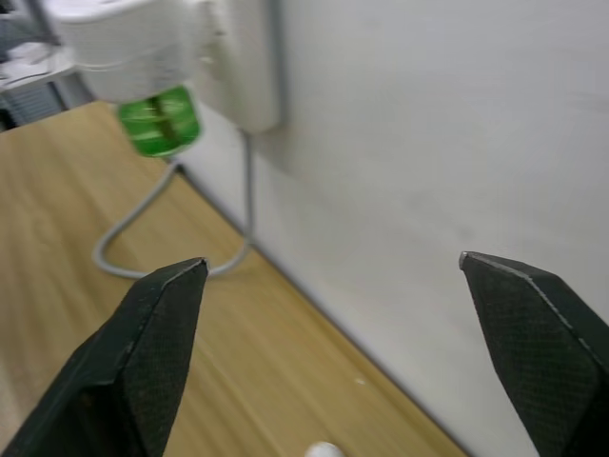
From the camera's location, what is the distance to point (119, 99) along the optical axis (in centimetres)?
17.4

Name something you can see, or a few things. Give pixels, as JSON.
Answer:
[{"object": "heater", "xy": [123, 37]}]

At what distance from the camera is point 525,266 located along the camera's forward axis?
85mm

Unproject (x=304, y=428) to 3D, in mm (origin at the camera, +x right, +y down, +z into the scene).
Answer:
(-2, 159, 296)

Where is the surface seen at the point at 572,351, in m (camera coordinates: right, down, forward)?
(0.044, 0.020, 0.061)

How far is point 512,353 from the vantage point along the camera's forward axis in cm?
7.9

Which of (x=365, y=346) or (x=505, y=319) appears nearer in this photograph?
(x=505, y=319)

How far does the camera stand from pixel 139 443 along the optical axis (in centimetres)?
6.2

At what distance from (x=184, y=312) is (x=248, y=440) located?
254 mm

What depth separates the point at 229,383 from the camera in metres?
0.320

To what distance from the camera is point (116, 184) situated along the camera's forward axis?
1.647 feet

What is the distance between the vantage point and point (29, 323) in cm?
36.3

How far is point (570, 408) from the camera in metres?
0.065

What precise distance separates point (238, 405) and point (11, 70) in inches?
36.64

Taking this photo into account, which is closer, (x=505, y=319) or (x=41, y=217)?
(x=505, y=319)

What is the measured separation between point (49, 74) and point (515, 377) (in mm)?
1048

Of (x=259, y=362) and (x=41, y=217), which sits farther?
(x=41, y=217)

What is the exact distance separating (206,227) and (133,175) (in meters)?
0.162
